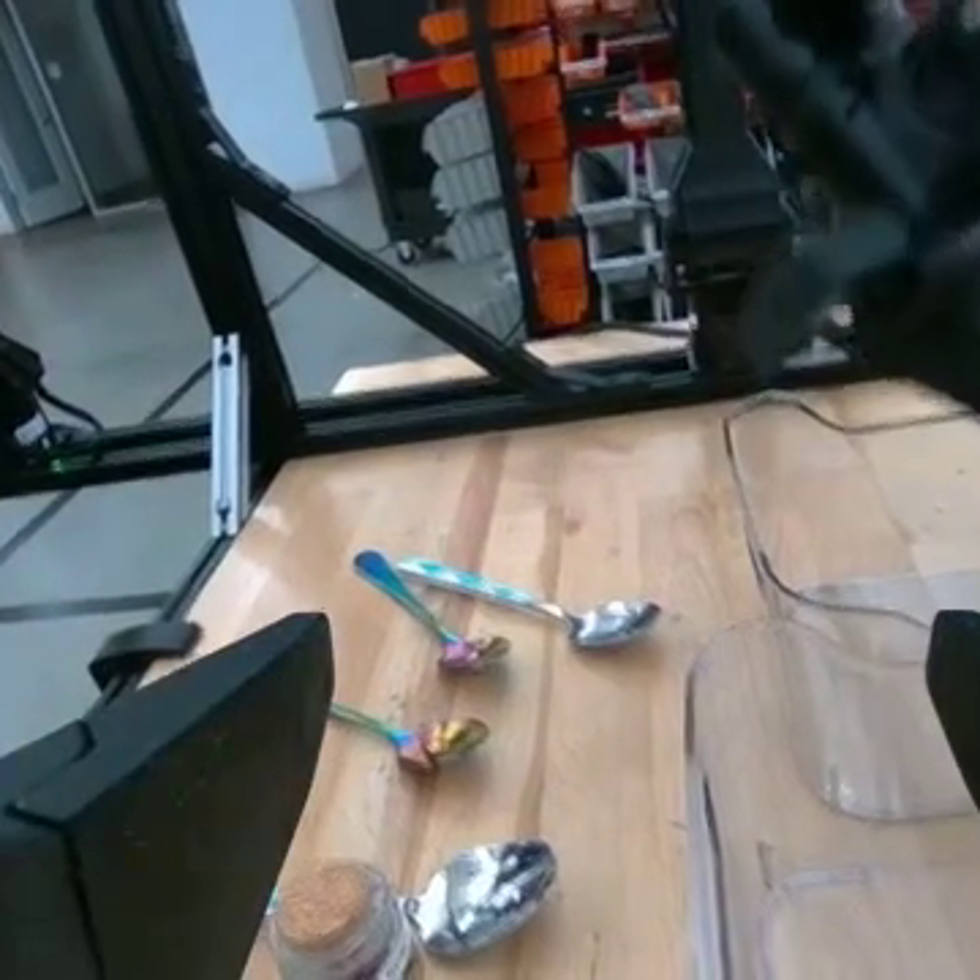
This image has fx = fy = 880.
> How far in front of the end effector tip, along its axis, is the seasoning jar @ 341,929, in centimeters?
10.5 cm from the fingertips.
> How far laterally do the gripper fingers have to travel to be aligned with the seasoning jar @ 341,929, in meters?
It comes to 0.072 m to the left.
